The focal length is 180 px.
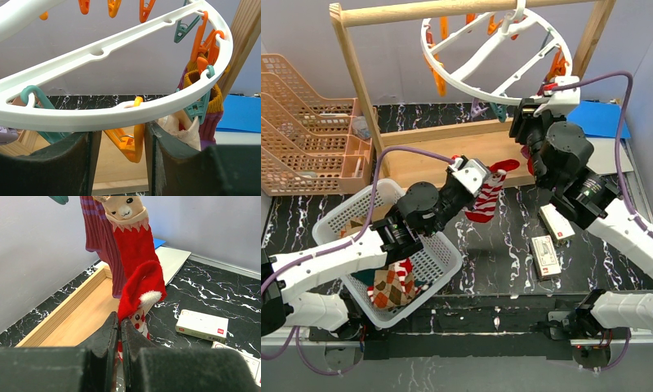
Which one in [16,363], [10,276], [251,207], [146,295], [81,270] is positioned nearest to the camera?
[16,363]

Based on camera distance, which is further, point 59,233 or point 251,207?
point 59,233

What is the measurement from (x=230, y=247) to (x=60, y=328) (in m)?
0.615

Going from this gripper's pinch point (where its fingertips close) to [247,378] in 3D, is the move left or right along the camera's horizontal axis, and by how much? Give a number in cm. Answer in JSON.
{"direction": "right", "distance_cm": 3.0}

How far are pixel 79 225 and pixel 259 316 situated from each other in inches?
25.09

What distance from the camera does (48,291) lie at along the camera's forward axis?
654 mm

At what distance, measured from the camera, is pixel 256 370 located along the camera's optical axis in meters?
0.342

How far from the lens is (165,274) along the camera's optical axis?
615 millimetres

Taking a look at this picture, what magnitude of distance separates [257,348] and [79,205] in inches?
26.83

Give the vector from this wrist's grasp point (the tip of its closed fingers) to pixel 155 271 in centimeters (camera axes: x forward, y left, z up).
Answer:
(0.6, -3.1, 3.9)

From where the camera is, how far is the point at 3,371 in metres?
0.030

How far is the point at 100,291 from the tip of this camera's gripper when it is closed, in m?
0.482

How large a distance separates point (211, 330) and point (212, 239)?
14.02 inches

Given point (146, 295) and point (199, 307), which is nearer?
point (146, 295)

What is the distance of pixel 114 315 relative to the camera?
0.135m

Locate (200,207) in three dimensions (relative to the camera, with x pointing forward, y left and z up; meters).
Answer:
(0.583, -0.227, 0.283)

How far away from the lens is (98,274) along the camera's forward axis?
629mm

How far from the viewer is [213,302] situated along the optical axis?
1.675 feet

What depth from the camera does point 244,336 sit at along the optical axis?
0.428 metres

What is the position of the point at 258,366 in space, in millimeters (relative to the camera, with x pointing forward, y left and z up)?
(345, -246, -140)

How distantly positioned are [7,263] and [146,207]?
562mm

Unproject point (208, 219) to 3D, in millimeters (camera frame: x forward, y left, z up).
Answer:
(591, -256, 246)

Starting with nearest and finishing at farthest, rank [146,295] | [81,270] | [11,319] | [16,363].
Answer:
[16,363], [146,295], [11,319], [81,270]

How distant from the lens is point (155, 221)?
0.751 metres

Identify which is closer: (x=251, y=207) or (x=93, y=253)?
(x=251, y=207)

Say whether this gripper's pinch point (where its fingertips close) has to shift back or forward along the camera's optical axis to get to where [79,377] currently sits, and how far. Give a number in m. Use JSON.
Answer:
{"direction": "back", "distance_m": 0.118}

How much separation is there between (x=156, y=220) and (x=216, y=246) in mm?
263
